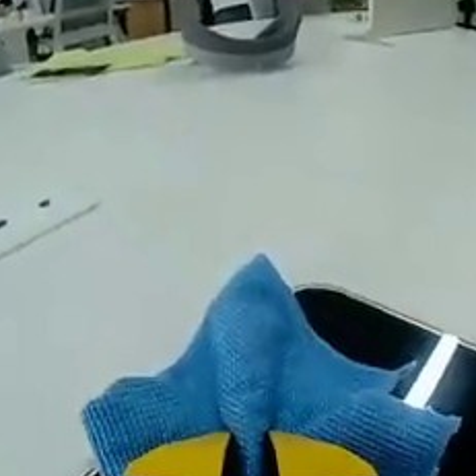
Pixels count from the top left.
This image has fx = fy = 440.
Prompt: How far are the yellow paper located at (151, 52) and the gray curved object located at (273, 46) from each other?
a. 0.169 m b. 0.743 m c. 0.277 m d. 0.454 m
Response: c

